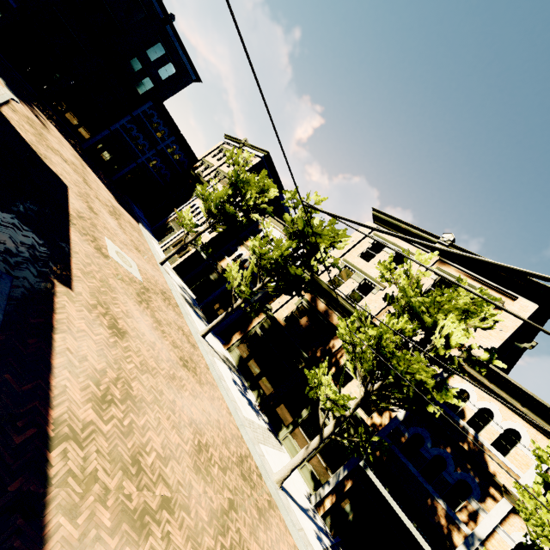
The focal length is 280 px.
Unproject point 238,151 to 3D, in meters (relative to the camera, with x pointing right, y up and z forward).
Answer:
(-2.49, 8.40, 18.73)

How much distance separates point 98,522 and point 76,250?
8.24 metres

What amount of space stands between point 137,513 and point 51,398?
7.55ft

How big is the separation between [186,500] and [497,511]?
1102cm

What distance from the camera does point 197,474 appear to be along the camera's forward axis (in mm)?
6402

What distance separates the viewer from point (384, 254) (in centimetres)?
1870

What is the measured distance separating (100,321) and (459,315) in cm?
1120

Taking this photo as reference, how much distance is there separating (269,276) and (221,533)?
11.2 m

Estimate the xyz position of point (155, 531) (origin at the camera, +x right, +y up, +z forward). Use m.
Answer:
(-1.91, -4.11, 4.40)

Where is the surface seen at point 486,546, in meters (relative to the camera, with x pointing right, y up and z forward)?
(7.17, -9.20, 9.30)

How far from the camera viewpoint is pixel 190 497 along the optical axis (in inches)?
223

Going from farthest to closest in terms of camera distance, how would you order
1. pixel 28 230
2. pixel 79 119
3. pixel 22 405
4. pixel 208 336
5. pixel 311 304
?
pixel 79 119, pixel 311 304, pixel 208 336, pixel 28 230, pixel 22 405

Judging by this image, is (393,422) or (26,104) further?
(26,104)

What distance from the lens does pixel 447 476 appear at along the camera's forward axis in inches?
420

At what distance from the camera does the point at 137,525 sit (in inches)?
166

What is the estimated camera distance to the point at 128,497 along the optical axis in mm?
4414

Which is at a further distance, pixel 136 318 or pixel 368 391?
pixel 368 391

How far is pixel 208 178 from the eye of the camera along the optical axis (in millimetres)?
32688

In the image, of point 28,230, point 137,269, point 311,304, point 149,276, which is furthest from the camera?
point 311,304

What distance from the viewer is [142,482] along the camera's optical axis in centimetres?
486

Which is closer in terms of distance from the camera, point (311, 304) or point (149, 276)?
point (149, 276)

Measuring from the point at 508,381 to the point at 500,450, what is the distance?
2.73 m

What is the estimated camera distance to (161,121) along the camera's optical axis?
31.8 meters
